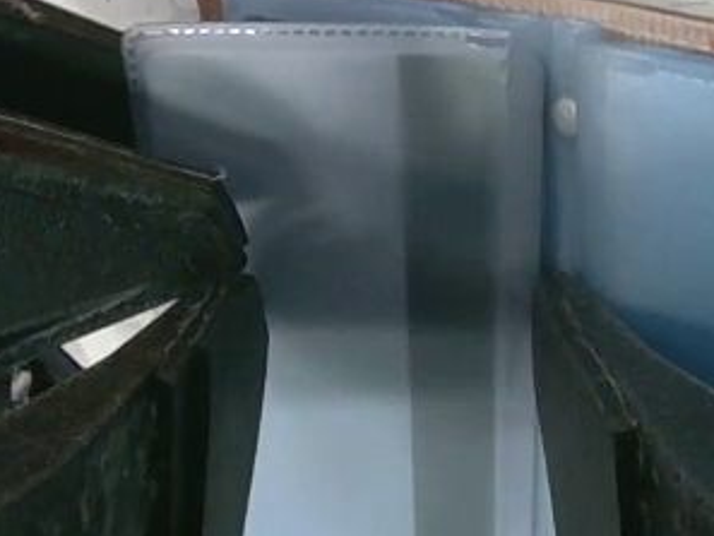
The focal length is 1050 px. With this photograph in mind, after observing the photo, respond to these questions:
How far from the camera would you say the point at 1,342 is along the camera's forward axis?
0.139m

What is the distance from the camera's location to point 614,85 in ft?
0.415

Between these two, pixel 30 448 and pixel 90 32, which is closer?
pixel 30 448

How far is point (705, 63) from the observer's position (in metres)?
0.117

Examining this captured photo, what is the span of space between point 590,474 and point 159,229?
0.060 m

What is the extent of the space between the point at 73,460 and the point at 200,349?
0.031 m

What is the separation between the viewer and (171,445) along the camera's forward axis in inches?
4.02

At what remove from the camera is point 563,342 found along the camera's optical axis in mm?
120

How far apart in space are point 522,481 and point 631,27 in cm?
7.4

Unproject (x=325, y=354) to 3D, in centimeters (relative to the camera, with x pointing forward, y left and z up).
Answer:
(15.8, 0.4, -1.2)

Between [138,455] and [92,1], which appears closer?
[138,455]

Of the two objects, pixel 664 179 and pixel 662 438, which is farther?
pixel 664 179

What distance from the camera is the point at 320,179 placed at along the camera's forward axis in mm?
145

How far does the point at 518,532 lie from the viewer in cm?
16.8

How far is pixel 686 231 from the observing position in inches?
4.89

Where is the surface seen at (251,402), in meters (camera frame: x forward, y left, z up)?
(0.142, 0.014, -0.017)

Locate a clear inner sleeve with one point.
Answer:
[371, 280]

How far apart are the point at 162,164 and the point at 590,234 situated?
0.056 meters
